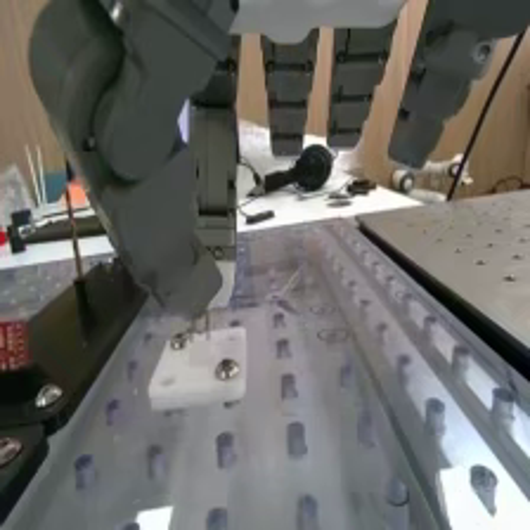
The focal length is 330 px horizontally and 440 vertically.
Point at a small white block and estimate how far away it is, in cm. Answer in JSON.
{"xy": [178, 382], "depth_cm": 13.3}
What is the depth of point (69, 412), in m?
0.132
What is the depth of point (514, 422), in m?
0.106
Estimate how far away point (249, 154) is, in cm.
100.4
